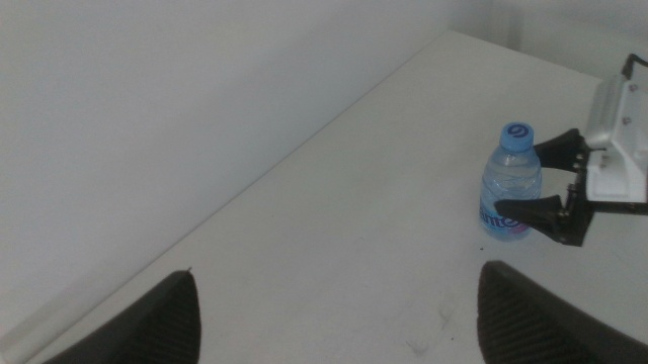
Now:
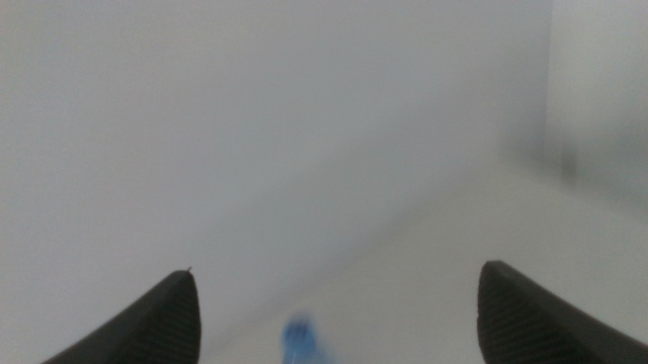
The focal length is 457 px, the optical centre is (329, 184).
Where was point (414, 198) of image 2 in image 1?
[369, 72]
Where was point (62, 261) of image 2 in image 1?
[45, 177]
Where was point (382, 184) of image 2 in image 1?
[336, 63]
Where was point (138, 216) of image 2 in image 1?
[106, 127]
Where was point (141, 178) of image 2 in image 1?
[101, 90]
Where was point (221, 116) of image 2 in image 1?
[167, 16]
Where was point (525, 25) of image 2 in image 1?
out of view
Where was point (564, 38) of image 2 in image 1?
out of view
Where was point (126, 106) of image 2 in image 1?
[69, 20]
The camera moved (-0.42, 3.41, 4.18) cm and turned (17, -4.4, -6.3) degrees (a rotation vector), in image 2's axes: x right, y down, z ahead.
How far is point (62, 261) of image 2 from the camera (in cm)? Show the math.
Same point in image 1: (45, 177)
Lens distortion: small
With the camera's turn undone = (45, 177) rotated by (-17, 4.4, 6.3) degrees = (79, 284)
Shift in y = 284 - 261 = 23 px
Pixels from centre = 284 - 184 = 100 px
Depth = (focal length · move down - pixels from centre · move ahead) / shift = (457 · 3.41 - 100 · 4.18) / 23 = (1558.37 - 418) / 23 = 1140.37 / 23 = 49.6 cm
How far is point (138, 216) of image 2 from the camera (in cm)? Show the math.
Same point in image 1: (106, 127)
Lens distortion: small
With the camera's turn undone = (106, 127) rotated by (-17, 4.4, 6.3) degrees = (148, 241)
Shift in y = 241 - 216 = 25 px
Pixels from centre = 241 - 184 = 57 px
Depth = (focal length · move down - pixels from centre · move ahead) / shift = (457 · 3.41 - 57 · 4.18) / 25 = (1558.37 - 238.26) / 25 = 1320.11 / 25 = 52.8 cm
